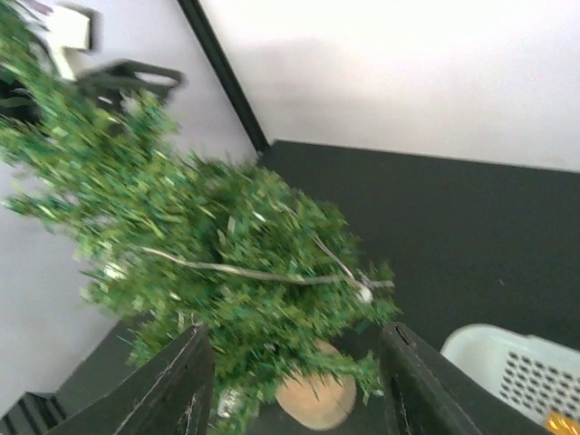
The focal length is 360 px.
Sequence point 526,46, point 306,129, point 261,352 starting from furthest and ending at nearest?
point 306,129 > point 526,46 > point 261,352

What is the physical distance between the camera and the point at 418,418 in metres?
0.072

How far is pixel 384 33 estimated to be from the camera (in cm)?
55.0

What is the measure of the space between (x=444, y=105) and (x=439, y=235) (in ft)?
0.712

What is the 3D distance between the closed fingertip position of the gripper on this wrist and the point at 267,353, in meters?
0.252

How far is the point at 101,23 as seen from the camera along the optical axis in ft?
2.003

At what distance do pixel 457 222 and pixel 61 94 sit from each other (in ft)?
1.782

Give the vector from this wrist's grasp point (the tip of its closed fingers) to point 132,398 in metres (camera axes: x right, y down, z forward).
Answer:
(-0.028, -0.004, -0.039)

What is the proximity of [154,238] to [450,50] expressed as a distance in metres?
0.508

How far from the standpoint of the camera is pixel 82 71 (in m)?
0.377

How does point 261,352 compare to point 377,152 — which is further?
point 377,152

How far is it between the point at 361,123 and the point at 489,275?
38.3 cm

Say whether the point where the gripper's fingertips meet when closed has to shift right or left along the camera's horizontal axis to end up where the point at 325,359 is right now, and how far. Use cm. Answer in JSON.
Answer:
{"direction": "right", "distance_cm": 3.6}

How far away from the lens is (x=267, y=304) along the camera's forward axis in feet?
0.743

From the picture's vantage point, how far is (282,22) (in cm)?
64.0

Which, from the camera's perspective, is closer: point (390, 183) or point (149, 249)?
point (149, 249)

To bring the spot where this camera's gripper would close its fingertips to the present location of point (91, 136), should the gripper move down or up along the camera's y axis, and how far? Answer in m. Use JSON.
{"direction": "up", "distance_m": 0.076}

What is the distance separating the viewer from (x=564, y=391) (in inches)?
12.61

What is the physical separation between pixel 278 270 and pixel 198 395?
142 millimetres

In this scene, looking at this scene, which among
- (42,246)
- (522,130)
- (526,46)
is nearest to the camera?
(526,46)

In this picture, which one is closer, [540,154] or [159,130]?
[159,130]

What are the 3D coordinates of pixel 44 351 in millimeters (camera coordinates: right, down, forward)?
(-452, 248, 656)

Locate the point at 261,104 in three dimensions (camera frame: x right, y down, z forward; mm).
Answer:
(-60, -274, 853)

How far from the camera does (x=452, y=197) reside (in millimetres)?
592

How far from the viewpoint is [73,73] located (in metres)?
0.369

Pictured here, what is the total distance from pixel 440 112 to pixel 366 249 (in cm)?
26.6

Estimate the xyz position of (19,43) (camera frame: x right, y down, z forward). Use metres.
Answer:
(-0.127, -0.084, 0.167)
